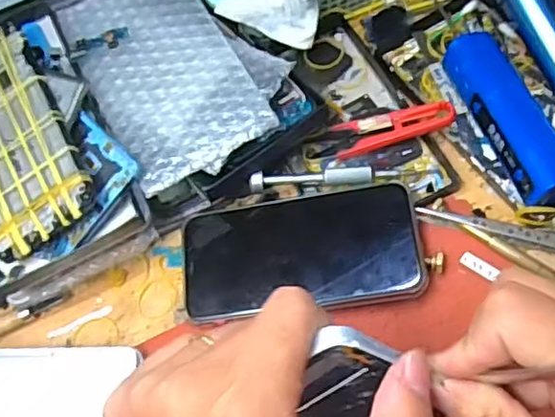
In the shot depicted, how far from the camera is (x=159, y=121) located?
39.7cm

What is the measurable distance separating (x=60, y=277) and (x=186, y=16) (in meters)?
0.190

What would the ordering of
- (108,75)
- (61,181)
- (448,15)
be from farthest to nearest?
(448,15) → (108,75) → (61,181)

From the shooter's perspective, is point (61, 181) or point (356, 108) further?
point (356, 108)

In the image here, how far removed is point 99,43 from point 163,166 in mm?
105

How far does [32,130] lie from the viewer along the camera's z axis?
0.387 metres

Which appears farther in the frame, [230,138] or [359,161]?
[359,161]

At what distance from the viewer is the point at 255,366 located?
0.204 metres

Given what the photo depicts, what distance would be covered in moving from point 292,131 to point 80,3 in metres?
0.178

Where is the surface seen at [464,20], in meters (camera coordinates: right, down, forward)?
(0.143, -0.143, 0.478)

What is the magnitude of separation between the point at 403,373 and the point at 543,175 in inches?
8.25

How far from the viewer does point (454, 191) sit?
0.413m

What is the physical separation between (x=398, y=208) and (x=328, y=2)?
0.565ft

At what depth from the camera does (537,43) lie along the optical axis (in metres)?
0.404

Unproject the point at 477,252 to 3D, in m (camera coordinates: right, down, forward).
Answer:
(0.125, 0.028, 0.383)

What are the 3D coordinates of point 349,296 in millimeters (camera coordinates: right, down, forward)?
(43, 52, 367)

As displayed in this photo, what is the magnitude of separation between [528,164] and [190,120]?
0.210m

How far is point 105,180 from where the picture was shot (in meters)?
0.382

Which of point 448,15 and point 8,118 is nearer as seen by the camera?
point 8,118

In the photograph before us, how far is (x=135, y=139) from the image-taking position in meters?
0.395

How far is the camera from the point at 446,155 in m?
0.429

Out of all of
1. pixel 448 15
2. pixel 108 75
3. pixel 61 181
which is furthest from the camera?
pixel 448 15

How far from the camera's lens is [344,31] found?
0.482 m
